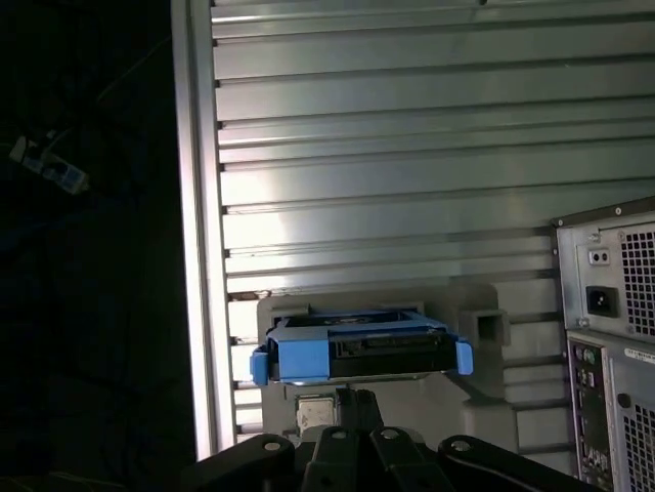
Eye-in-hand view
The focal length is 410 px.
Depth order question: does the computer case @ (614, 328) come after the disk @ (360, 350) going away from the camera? yes
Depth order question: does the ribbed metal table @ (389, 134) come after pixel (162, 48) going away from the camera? no
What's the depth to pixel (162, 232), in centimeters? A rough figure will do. 119 centimeters
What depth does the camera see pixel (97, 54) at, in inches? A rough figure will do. 48 inches
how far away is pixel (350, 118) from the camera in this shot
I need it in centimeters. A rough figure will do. 38 centimeters
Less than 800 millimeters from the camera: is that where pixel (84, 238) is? no
